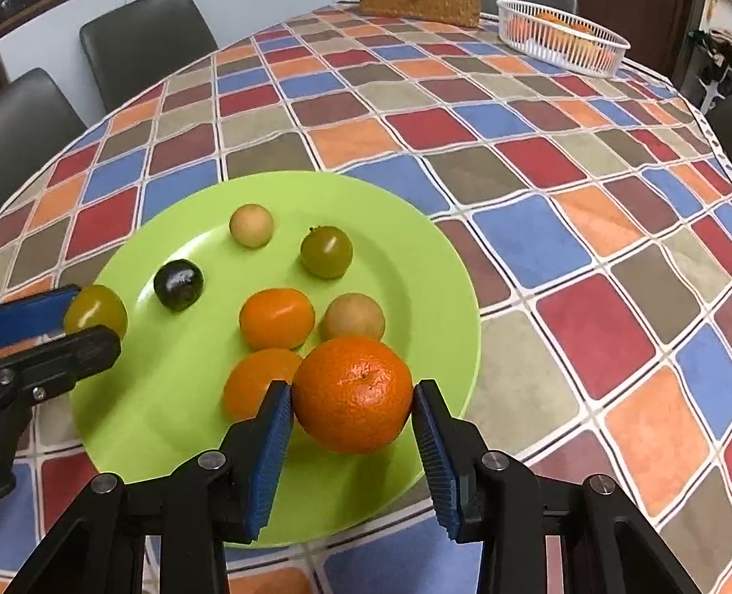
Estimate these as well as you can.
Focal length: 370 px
[INFO] dark purple fruit visible: Yes
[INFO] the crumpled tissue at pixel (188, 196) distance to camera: Can't see any crumpled tissue
[INFO] depth diff the spot at (365, 158) - the larger orange at pixel (353, 393): 17.4 centimetres
[INFO] the spot at (591, 287) range from camera: 20.8 centimetres
[INFO] pixel of the green tomato: (326, 250)
[INFO] green plate (x, y): (147, 429)
